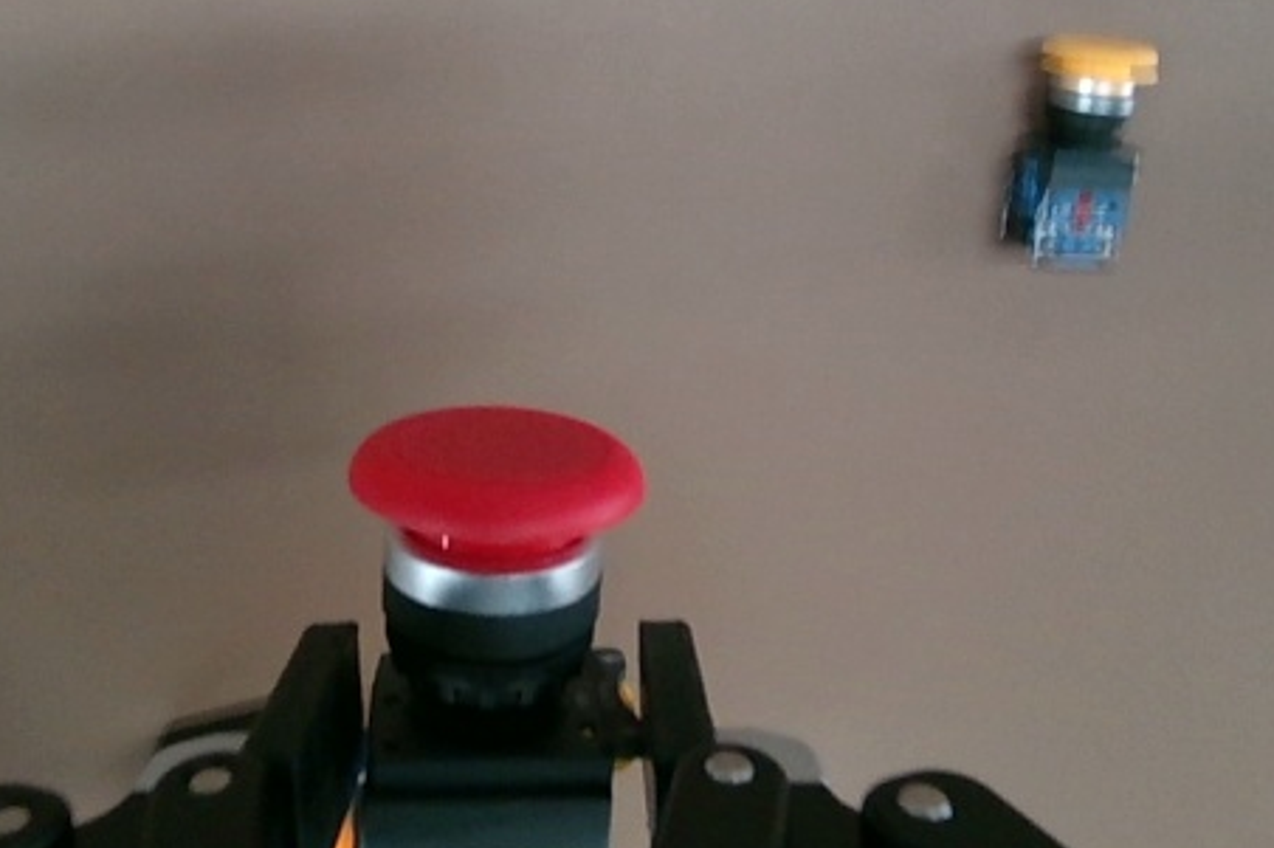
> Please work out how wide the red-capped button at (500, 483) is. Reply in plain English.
Around 38mm, I'd say.
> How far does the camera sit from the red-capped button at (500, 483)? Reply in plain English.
Roughly 137mm.
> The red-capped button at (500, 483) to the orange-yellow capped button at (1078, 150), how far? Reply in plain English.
Straight line: 324mm.
